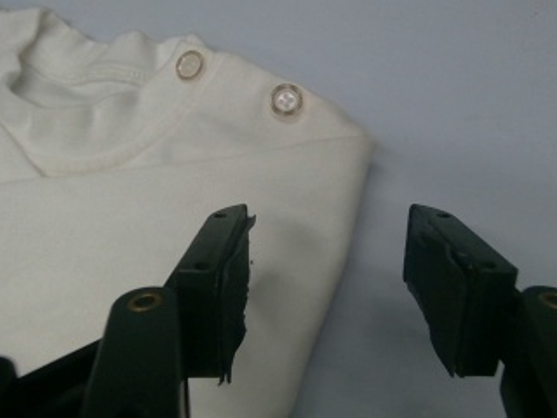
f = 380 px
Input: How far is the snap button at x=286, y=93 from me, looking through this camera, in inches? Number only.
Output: 5.5
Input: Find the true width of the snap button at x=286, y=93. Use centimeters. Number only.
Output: 1.1
